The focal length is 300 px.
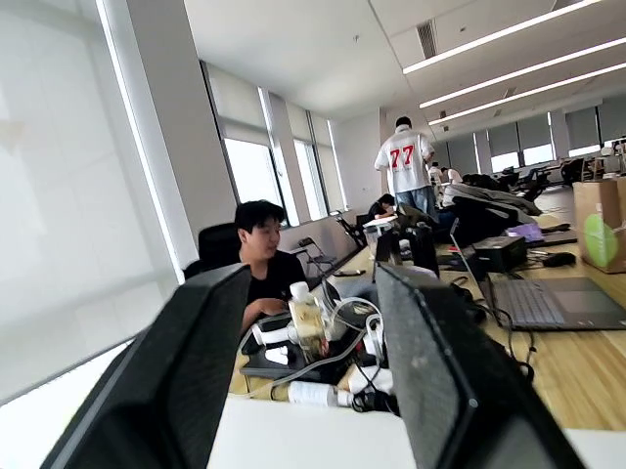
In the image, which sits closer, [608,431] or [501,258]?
[608,431]

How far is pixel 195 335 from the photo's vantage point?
2.50 inches

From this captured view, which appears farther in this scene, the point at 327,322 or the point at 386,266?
the point at 327,322

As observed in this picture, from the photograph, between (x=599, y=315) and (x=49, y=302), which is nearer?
(x=599, y=315)

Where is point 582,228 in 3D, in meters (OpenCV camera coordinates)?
(0.894, -0.078, 0.980)

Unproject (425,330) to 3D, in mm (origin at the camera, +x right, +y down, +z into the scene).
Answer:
(25, 18, 66)

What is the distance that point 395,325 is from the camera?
0.08m

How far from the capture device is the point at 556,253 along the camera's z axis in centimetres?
107.3

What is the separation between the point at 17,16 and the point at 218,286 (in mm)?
2055

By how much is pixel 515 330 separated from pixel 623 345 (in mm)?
179

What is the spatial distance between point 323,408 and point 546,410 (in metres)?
0.56

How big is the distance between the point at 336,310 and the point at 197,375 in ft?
2.14

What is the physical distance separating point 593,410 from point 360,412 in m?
0.34

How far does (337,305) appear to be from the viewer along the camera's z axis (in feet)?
2.31

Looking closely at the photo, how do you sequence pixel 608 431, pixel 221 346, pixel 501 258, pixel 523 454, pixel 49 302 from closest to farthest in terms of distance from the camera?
pixel 523 454 < pixel 221 346 < pixel 608 431 < pixel 501 258 < pixel 49 302

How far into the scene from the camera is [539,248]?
4.113ft

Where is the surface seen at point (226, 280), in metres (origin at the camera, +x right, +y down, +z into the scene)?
(-0.024, 0.008, 0.082)

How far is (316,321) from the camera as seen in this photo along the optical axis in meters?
0.68

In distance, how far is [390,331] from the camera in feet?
0.29

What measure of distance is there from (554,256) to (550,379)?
2.430ft

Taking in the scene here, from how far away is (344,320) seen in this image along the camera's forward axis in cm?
72.5

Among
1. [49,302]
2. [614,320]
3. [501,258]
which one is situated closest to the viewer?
[614,320]

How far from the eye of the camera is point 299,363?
2.296 ft
